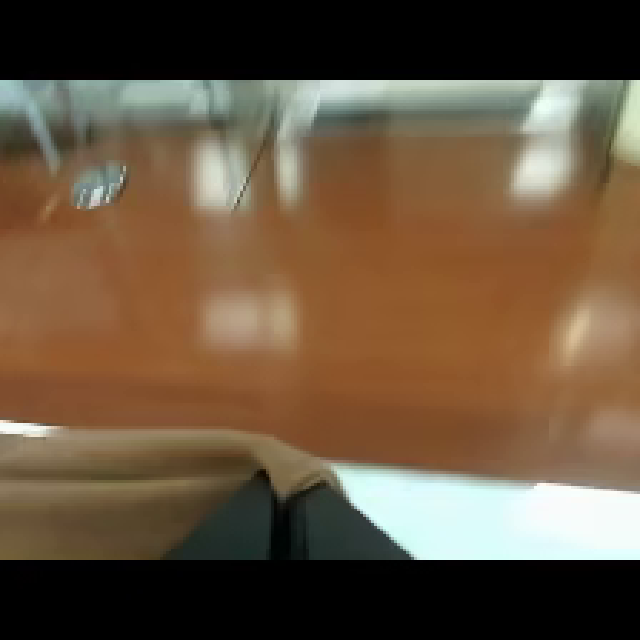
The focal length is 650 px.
Prompt: Is distance camera to the point at [201, 541] smaller than 9 centimeters? Answer in JSON.
Response: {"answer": false}

Prompt: Do you think the point at [412, 524] or the point at [370, 530] is closer to the camera? Answer in JSON.
Response: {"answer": "point at [370, 530]"}

Prompt: Is the point at [347, 424] or is the point at [470, 535] the farther one from the camera? Answer in JSON.
Response: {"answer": "point at [347, 424]"}

Prompt: Now determine: the point at [638, 255] or the point at [387, 495], which is farther from the camera? Answer in JSON.
Response: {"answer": "point at [638, 255]"}

Prompt: Measure the straight-line distance from the point at [370, 530] to the point at [201, 541]. I need it in cm. Answer in JSON.
Response: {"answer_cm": 3.7}

